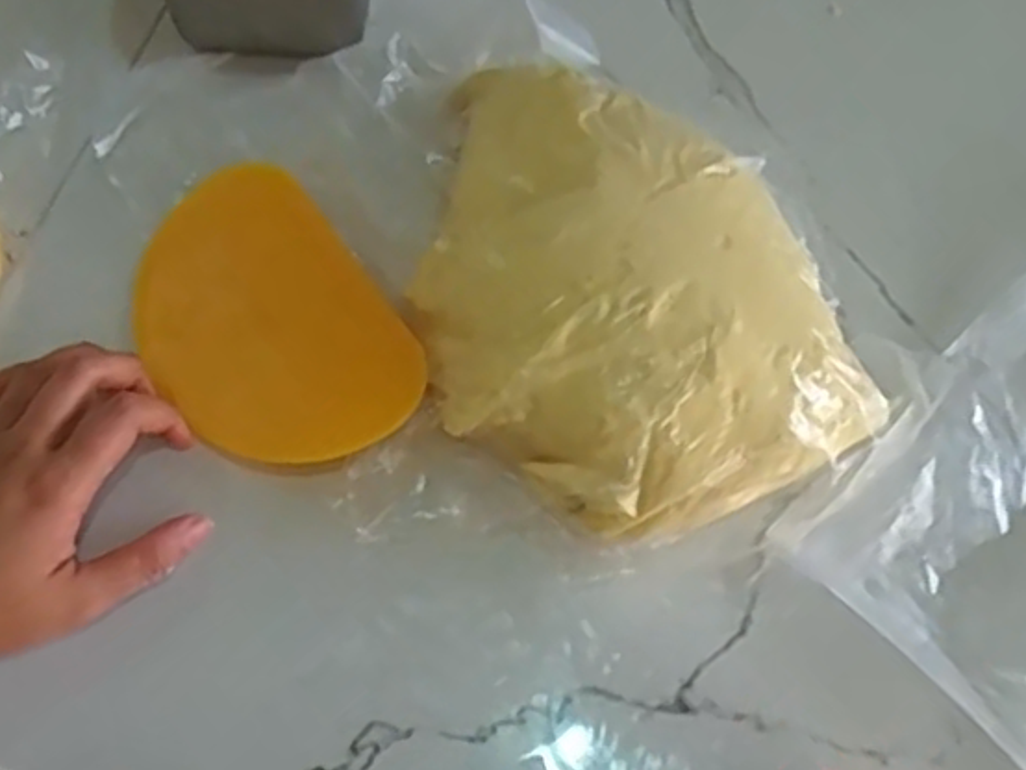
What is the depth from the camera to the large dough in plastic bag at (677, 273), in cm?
43.8
